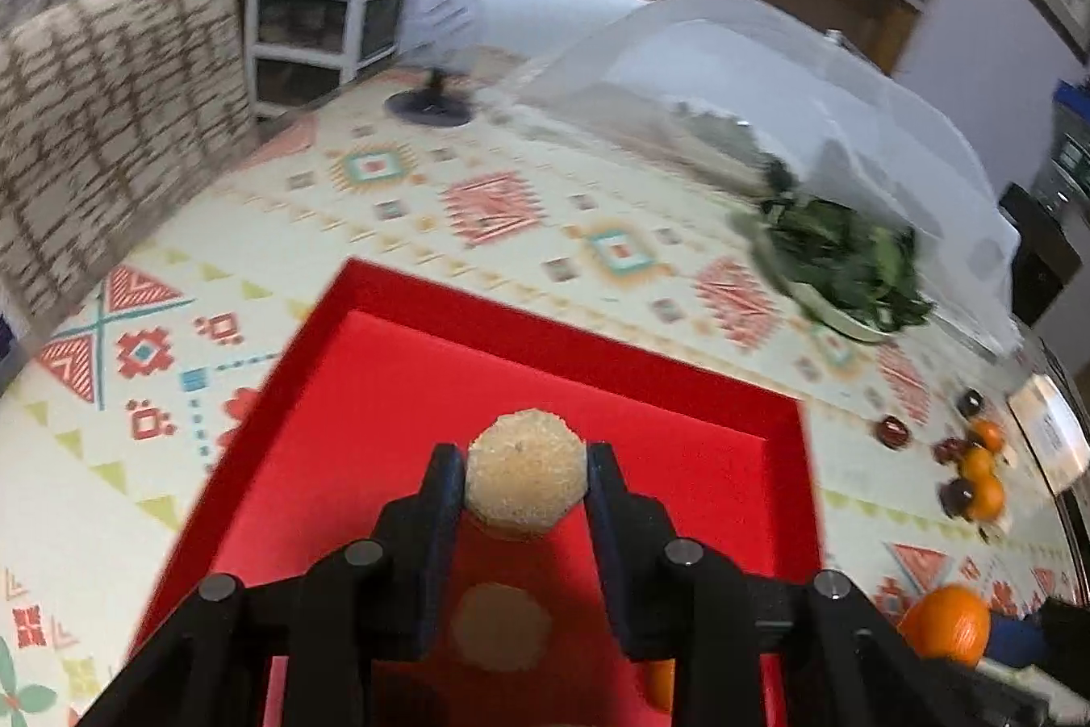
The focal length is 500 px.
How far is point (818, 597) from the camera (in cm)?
6.0
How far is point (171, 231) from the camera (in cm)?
24.0
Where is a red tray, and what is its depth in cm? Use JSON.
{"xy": [399, 365], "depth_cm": 21.8}
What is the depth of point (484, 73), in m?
0.510
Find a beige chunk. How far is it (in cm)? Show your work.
Position in the image: (525, 478)
Edge pixels: (478, 519), (568, 429)
Size in pixels = sqrt((568 - 478)**2 + (519 - 429)**2) = 127 px
Actual size ~ 3.0 cm
Distance from the camera = focal length * actual size / size in pixels = 500 * 3.0 / 127 = 11.8 cm
